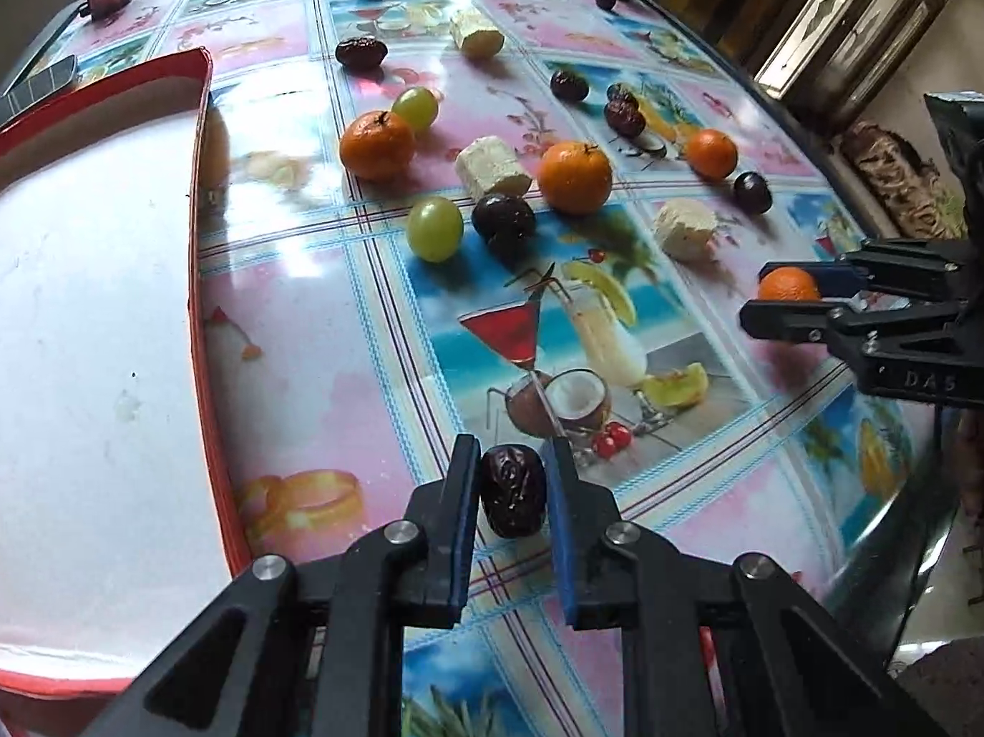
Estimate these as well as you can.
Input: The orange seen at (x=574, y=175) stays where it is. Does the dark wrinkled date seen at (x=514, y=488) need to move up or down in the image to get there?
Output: up
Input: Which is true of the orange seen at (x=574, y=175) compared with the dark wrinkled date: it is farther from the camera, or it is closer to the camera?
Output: farther
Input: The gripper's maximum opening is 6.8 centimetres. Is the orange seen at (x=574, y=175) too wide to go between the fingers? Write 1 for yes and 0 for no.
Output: 0
